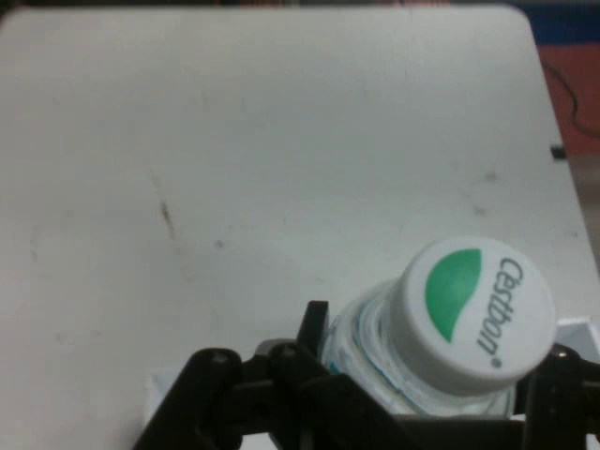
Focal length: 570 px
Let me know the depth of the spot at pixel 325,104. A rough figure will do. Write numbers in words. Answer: Five hundred eighty-four millimetres.
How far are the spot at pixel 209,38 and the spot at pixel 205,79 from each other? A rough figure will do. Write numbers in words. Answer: Sixty-one millimetres.
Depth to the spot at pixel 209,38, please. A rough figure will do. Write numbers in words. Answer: Six hundred thirty-five millimetres.
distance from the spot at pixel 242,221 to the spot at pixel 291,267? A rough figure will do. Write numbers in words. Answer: Sixty-five millimetres.
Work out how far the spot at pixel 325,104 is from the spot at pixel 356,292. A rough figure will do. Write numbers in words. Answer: Two hundred ten millimetres.
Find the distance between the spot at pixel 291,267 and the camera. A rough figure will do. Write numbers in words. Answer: Four hundred ninety-three millimetres.
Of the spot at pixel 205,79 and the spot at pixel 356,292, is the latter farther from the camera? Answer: Nope.
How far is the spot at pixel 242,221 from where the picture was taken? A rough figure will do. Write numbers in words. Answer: Five hundred seventeen millimetres.
